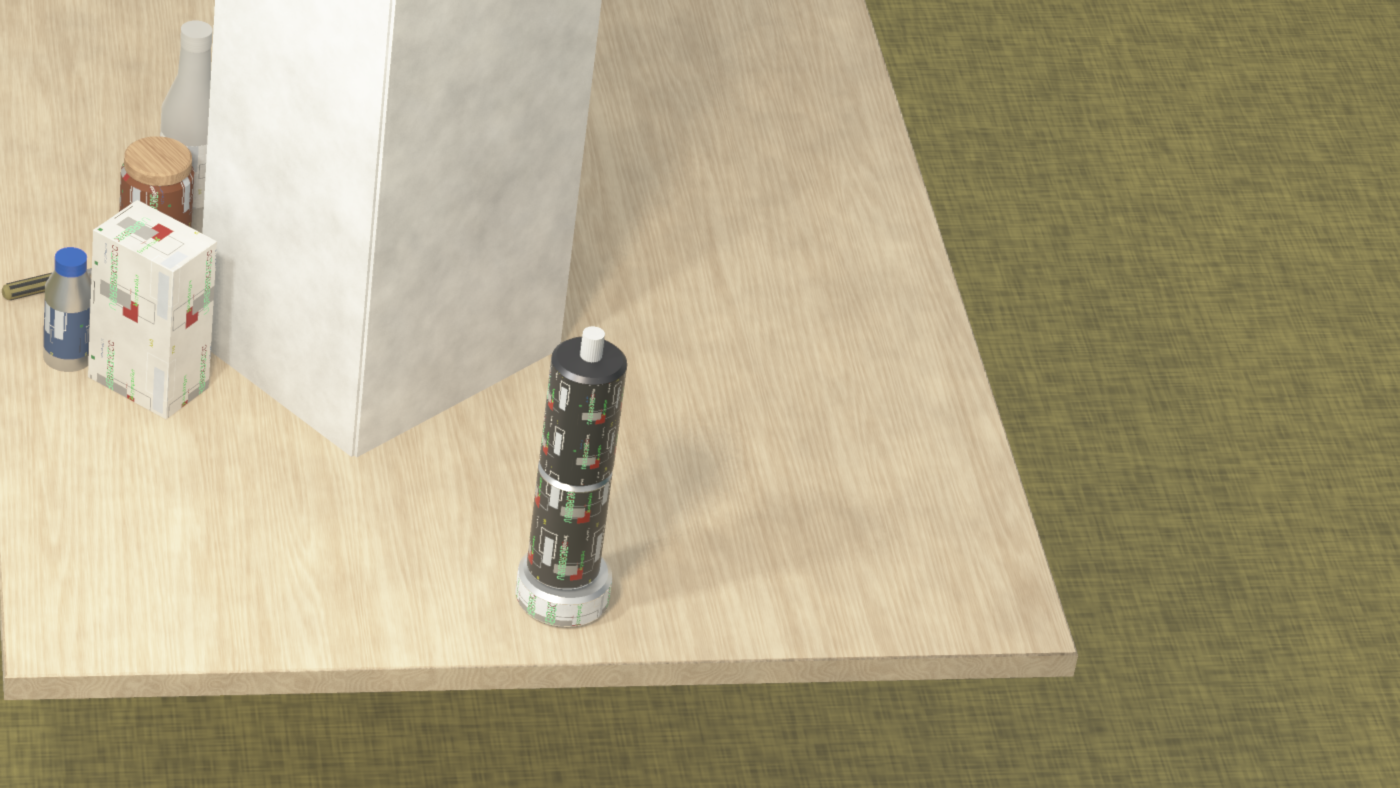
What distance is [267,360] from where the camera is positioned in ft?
13.532

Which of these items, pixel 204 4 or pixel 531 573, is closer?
pixel 531 573

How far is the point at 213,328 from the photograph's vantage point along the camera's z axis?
4.168 metres

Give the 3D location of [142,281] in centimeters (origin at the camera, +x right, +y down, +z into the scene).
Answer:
(-51.1, -10.3, 402.3)

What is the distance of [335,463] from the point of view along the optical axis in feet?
13.382

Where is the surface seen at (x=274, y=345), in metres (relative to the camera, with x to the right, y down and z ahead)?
(-0.398, -0.045, 4.106)

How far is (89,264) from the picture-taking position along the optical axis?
4.271 m

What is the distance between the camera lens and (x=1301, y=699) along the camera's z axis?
4.979 metres

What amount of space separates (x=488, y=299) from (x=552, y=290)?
9.3 cm

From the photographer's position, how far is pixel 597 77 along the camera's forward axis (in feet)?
15.156

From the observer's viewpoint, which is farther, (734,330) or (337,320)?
(734,330)

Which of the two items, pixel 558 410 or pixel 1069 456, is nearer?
pixel 558 410

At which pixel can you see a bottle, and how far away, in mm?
(67,312), 4094 mm

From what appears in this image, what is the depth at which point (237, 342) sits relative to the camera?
4.149 meters

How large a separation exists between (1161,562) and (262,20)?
1626mm

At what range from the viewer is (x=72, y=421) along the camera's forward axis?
4083 millimetres

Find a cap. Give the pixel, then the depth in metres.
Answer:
(592, 344), 3.776 metres

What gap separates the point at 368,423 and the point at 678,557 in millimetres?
316

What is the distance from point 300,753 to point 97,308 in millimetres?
807
